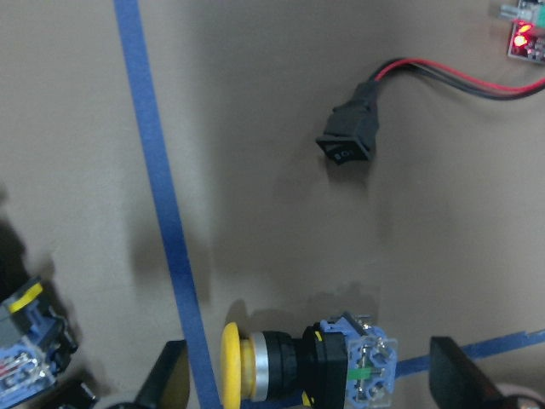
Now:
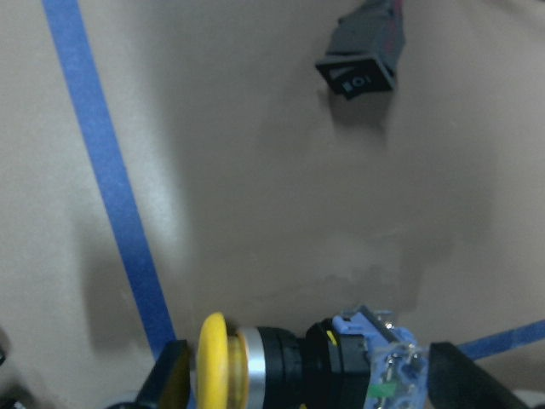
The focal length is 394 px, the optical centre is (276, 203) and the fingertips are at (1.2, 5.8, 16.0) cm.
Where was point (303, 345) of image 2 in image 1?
[298, 344]
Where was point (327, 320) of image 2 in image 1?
[316, 324]
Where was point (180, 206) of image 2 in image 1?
[215, 237]
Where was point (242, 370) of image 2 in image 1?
[251, 363]
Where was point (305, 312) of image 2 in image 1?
[302, 319]
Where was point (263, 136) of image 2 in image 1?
[275, 188]
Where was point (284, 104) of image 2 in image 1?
[293, 165]
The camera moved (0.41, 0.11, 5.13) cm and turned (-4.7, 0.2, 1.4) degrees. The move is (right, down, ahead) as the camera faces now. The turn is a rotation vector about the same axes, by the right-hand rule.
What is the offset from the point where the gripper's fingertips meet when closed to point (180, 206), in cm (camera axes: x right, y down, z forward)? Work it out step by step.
In image 1: (215, 237)
Lens distortion: small
Without the rotation = (215, 237) rotated by (4.7, -0.2, -1.4) degrees = (214, 206)
Shift in x = 214 − 180 = 34 px
Pixels from centre = 214 − 276 = -62 px
Depth = (focal length × move right − pixels from centre × move ahead) ÷ shift = (394 × 0.41 − (-62) × 5.13) ÷ 34 = (161.54 − (-318.06)) ÷ 34 = 479.6 ÷ 34 = 14.1 cm
Right of the camera = (x − centre x) × depth ÷ focal length = (180 − 276) × 14.1 ÷ 394 = -3.4 cm
Down from the camera = (y − centre y) × depth ÷ focal length = (206 − 203) × 14.1 ÷ 394 = 0.1 cm
Offset = (right, down, depth) − fingertips = (-3.4, 0.1, 14.1) − (1.2, 5.8, 16.0) = (-4.6, -5.7, -1.9) cm
Between the fingers? no
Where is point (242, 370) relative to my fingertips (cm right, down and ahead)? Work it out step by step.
In image 1: (251, 363)
Lens distortion: small
Without the rotation = (251, 363) rotated by (4.7, -0.2, -1.4) degrees = (254, 327)
Shift in y = 327 − 370 = -43 px
Pixels from centre = 327 − 203 = 124 px
Depth = (focal length × move down − pixels from centre × move ahead) ÷ shift = (394 × 0.11 − 124 × 5.13) ÷ (-43) = (43.34 − 636.12) ÷ (-43) = -592.78 ÷ (-43) = 13.8 cm
Right of the camera = (x − centre x) × depth ÷ focal length = (242 − 276) × 13.8 ÷ 394 = -1.2 cm
Down from the camera = (y − centre y) × depth ÷ focal length = (370 − 203) × 13.8 ÷ 394 = 5.8 cm
Offset = (right, down, depth) − fingertips = (-1.2, 5.8, 13.8) − (1.2, 5.8, 16.0) = (-2.4, 0.0, -2.2) cm
Between the fingers? maybe
